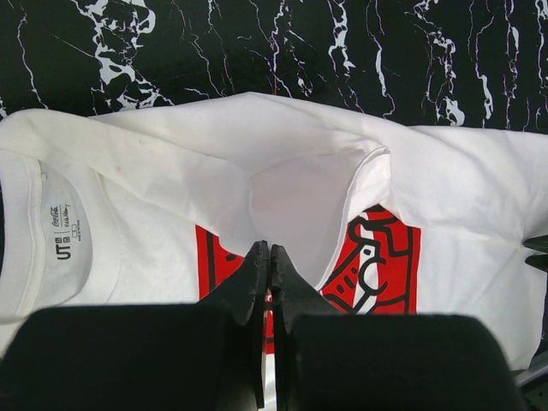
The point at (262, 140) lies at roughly 12in from the camera.
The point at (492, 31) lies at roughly 16in from the camera.
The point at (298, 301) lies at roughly 3in from the camera.
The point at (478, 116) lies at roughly 16in from the camera.
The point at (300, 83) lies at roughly 13in from the camera.
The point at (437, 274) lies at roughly 16in from the camera.
